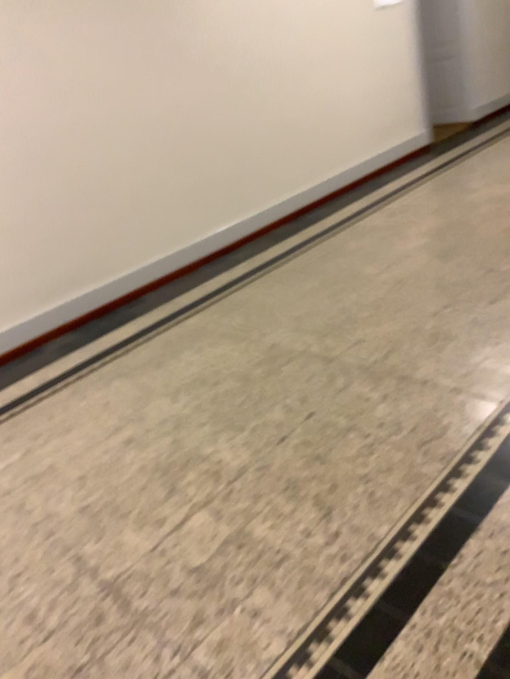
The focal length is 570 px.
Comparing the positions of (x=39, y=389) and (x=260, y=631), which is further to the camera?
(x=39, y=389)

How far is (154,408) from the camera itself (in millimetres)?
2701

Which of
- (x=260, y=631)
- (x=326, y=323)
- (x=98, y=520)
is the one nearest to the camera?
(x=260, y=631)

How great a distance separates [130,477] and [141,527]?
32cm

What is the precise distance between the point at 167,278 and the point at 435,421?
2.76m

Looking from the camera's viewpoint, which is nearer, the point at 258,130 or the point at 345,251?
the point at 345,251

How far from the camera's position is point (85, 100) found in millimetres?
3756

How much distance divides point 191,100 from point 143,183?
77cm

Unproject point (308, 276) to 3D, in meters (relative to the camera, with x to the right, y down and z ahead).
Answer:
(0.36, -0.38, 3.80)

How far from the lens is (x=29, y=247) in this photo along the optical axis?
3656 millimetres

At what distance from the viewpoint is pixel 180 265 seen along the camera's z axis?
4.47 m

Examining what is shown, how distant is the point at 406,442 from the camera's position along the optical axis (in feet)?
6.78

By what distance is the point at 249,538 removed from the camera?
182 cm

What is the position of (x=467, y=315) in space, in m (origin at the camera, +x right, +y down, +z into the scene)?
(1.05, -0.08, 2.81)

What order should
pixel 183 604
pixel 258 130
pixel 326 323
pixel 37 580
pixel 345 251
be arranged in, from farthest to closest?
pixel 258 130, pixel 345 251, pixel 326 323, pixel 37 580, pixel 183 604

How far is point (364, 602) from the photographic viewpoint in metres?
1.52

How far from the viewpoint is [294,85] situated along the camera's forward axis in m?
4.88

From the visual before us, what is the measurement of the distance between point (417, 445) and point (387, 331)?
90 cm

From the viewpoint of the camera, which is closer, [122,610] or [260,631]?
[260,631]

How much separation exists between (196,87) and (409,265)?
2171 millimetres

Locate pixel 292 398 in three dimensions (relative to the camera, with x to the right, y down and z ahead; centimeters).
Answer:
(17, 29, 250)

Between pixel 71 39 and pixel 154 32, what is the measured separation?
64 centimetres

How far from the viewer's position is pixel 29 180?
3580 millimetres
